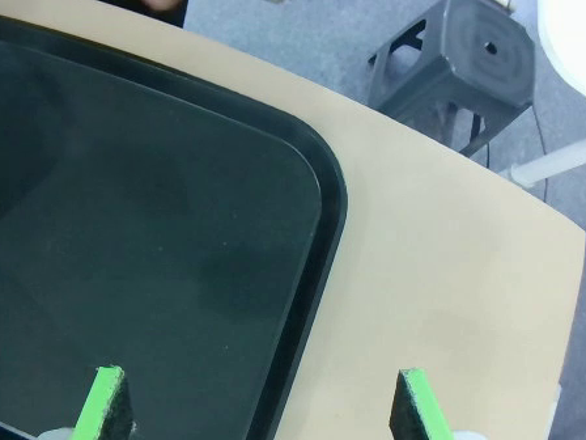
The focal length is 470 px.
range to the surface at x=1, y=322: 10 inches
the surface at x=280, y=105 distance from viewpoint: 13 inches
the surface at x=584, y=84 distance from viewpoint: 16 inches
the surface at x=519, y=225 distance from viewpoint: 14 inches
